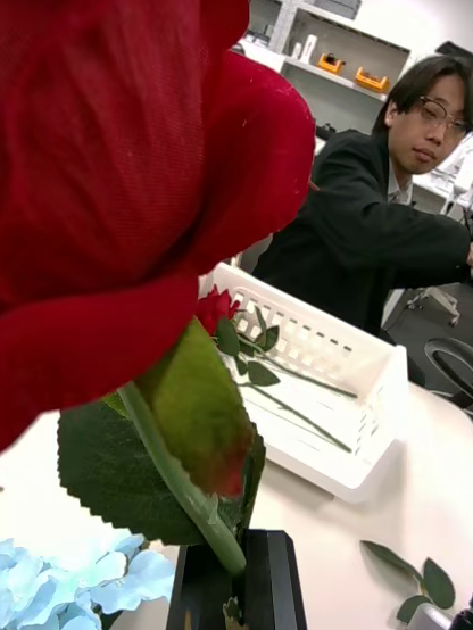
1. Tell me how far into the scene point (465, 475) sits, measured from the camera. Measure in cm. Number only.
67.8
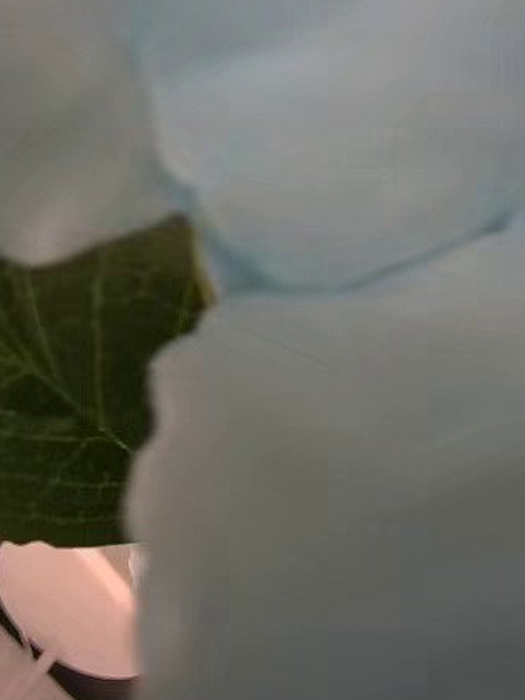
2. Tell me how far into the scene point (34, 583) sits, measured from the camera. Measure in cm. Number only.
169.8
